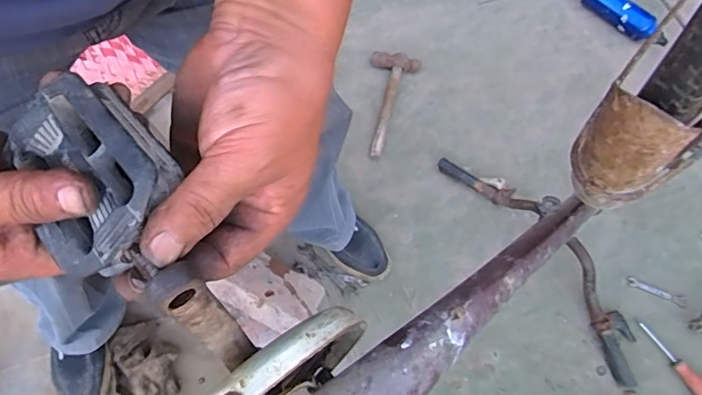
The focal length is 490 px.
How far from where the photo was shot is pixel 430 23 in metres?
1.336

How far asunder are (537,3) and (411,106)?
1.589 ft

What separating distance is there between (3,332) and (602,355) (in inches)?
44.98

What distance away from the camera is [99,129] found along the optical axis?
21.8 centimetres

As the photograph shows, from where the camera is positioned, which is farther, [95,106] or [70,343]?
[70,343]

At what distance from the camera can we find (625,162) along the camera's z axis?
1.040 ft

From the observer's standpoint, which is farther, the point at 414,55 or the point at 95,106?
the point at 414,55

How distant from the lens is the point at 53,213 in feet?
0.691

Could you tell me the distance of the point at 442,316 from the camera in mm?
391

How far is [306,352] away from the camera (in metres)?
0.284

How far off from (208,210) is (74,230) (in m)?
0.074

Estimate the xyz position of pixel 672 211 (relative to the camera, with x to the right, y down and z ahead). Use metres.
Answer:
(0.662, 0.029, 1.033)

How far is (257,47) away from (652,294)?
38.82 inches

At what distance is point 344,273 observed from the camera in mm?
989

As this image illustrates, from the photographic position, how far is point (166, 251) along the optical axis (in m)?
0.204

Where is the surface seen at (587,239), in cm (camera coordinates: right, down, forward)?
(47.2, 8.4, 99.6)

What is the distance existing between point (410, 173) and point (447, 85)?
26.4 centimetres

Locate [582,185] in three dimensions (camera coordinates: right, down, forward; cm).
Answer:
(17.5, -0.9, 37.6)

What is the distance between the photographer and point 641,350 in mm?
908

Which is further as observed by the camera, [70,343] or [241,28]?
[70,343]

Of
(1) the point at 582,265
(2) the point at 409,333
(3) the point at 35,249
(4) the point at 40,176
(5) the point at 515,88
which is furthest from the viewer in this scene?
(5) the point at 515,88

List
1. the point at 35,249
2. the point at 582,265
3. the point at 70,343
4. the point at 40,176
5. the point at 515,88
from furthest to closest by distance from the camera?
the point at 515,88
the point at 582,265
the point at 70,343
the point at 35,249
the point at 40,176

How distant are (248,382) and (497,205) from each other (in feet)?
2.827
